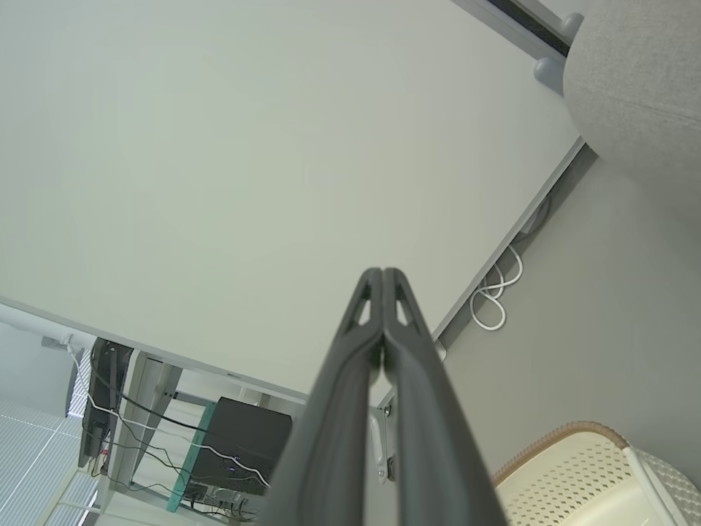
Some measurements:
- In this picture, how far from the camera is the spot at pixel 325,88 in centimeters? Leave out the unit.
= 63.2
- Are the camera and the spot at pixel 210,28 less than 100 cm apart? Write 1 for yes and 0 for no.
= 1
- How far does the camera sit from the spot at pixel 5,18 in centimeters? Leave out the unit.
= 58.2
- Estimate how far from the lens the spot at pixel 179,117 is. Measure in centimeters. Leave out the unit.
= 66.2
